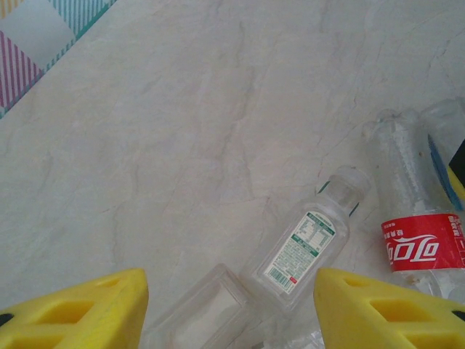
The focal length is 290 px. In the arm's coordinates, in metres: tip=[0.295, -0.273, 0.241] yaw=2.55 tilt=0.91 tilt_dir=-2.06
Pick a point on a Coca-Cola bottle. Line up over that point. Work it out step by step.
Coca-Cola bottle: at (417, 247)
Where the gripper would land: (258, 303)
Error right in the picture ≈ 0.140 m
Error up in the picture ≈ 0.040 m
Picture right, in the arm's axes = (cos(yaw), sin(yaw)) = (cos(2.55), sin(2.55)) = (-0.830, 0.558)
Picture up, in the arm's axes = (-sin(yaw), cos(yaw)) = (-0.558, -0.830)
Move = error right · picture right + error up · picture up = 0.140 · (-0.830, 0.558) + 0.040 · (-0.558, -0.830) = (-0.139, 0.045) m
Goal = tip + move = (0.295, -0.273) + (-0.139, 0.045) = (0.156, -0.228) m
Length of the move = √((-0.139)² + 0.045²) = 0.146 m
Lined up before moving (within 0.02 m)? 0.146 ≥ 0.02, so no
